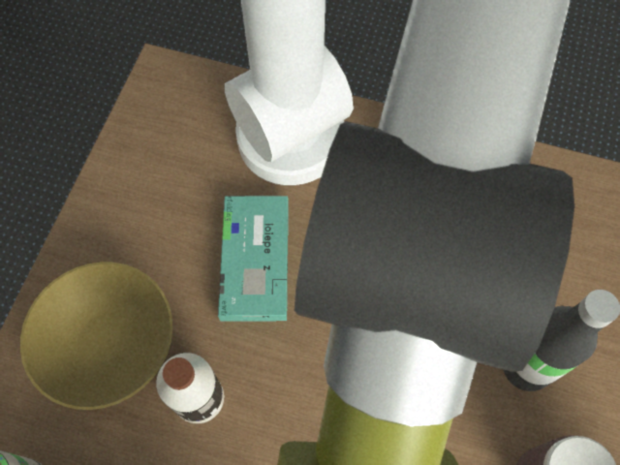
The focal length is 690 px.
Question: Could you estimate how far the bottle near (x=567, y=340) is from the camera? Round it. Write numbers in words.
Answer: twenty-six inches

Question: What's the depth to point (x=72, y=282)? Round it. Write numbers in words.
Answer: thirty-two inches

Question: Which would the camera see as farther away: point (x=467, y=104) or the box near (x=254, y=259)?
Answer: the box near (x=254, y=259)

